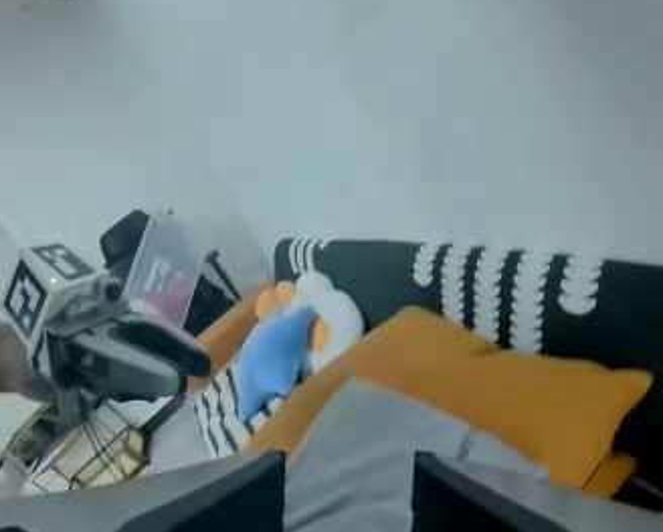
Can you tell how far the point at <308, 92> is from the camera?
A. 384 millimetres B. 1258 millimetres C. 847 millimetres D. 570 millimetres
D

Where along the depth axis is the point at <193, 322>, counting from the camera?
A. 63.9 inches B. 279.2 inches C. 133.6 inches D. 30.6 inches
A

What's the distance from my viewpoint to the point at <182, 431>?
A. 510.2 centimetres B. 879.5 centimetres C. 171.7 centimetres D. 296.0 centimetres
C

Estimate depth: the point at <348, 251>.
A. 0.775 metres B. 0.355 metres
A

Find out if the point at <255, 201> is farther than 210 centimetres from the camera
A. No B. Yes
A

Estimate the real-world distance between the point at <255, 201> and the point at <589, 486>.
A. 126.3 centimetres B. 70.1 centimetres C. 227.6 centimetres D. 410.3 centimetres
A

